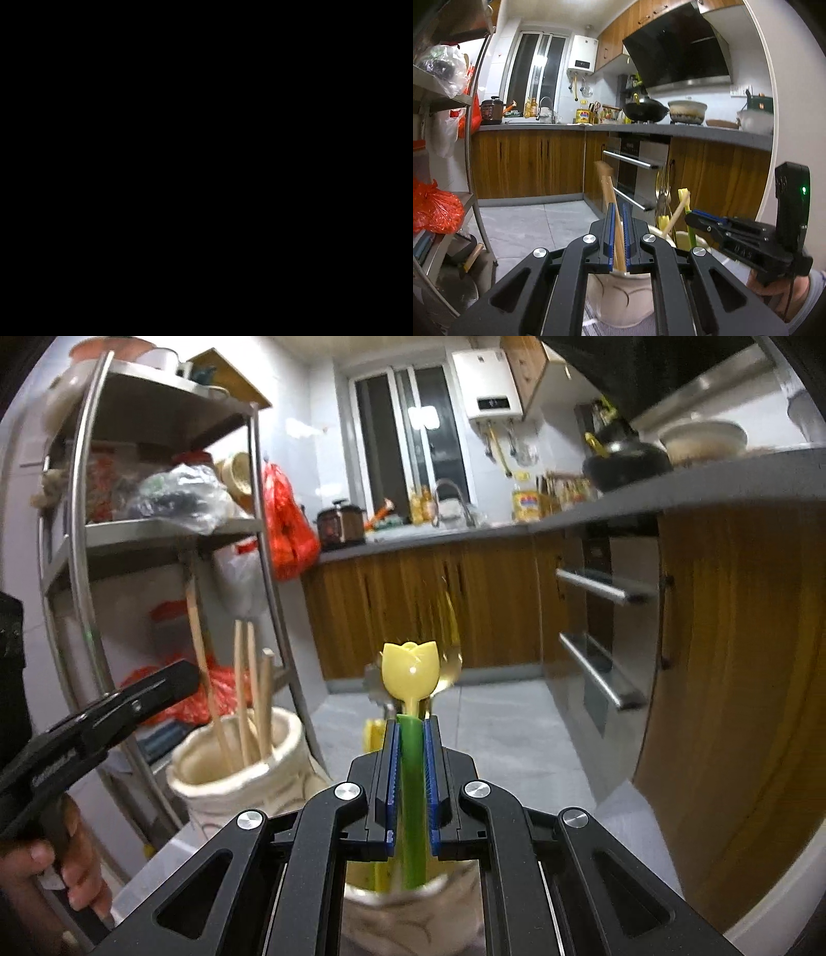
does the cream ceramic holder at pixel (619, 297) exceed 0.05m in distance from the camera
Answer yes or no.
Yes
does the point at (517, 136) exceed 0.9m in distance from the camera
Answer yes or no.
Yes
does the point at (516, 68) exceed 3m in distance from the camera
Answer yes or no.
No
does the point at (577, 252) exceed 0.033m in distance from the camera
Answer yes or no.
Yes
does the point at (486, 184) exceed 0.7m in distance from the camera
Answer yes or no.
Yes
